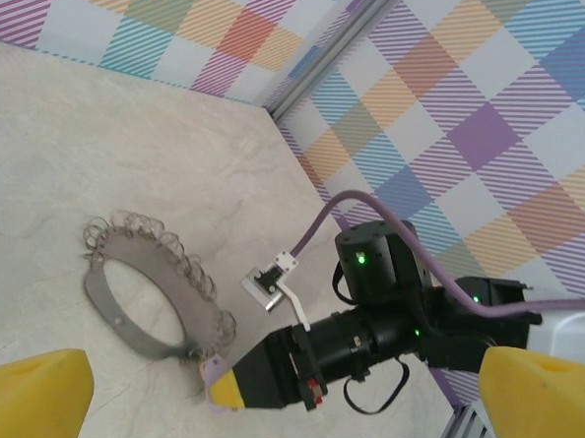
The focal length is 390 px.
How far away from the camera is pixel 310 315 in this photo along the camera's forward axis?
1.822ft

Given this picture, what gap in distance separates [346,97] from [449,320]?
627 mm

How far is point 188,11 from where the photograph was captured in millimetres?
580

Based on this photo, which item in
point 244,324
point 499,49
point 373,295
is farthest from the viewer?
point 499,49

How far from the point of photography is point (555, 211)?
635 mm

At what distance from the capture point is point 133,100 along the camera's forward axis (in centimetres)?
56.3

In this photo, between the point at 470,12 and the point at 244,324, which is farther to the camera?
the point at 470,12

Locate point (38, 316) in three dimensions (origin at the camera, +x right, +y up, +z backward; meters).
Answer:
(-0.212, -0.081, -0.313)

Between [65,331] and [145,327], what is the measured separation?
0.072 m

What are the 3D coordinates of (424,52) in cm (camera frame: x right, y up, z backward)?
(25.1, 31.5, -73.8)

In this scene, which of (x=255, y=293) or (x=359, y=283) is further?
(x=255, y=293)

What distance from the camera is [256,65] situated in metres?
0.765

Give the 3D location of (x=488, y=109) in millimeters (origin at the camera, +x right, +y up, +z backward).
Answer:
(343, 191, -682)

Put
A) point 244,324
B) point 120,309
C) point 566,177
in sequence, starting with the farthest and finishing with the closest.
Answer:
1. point 566,177
2. point 244,324
3. point 120,309

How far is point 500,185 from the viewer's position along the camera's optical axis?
0.679 m

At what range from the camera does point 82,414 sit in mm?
89

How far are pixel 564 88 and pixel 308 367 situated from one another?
0.612 m

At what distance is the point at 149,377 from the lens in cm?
34.7

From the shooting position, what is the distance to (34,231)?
1.155 feet

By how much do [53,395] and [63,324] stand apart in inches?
11.43

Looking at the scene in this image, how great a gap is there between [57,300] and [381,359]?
29.2 centimetres

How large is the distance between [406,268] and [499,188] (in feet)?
1.486

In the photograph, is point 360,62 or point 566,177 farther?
point 360,62
